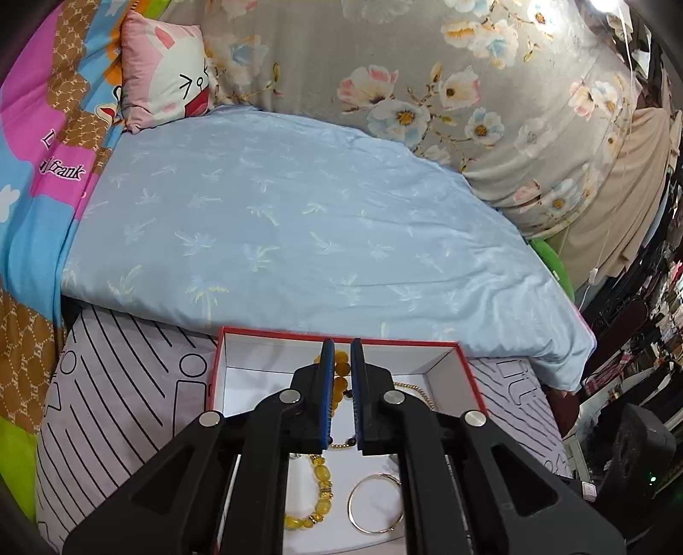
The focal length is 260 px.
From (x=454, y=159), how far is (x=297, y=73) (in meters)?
0.688

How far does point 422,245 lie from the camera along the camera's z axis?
0.448 m

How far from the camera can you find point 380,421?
0.071 metres

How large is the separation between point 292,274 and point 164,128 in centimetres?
56.6

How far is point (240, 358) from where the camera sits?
0.208 metres

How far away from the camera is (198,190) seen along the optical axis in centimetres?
33.0

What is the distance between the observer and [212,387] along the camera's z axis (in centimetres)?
14.5

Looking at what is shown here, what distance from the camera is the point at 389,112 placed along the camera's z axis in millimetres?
795

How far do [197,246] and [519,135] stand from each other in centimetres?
115.8

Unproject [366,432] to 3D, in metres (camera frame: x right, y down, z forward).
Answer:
(0.007, 0.044, 0.065)

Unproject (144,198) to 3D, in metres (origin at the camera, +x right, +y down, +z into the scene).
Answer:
(-0.274, -0.110, 0.277)

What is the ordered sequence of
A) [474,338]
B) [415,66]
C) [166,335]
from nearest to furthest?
[166,335] < [474,338] < [415,66]

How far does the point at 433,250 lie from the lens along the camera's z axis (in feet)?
1.486

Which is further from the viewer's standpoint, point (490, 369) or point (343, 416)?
point (490, 369)

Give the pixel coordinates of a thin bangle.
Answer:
[376,508]

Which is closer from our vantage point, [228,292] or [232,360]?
[232,360]

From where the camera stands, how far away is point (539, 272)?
68.9 centimetres

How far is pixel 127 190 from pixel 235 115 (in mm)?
497
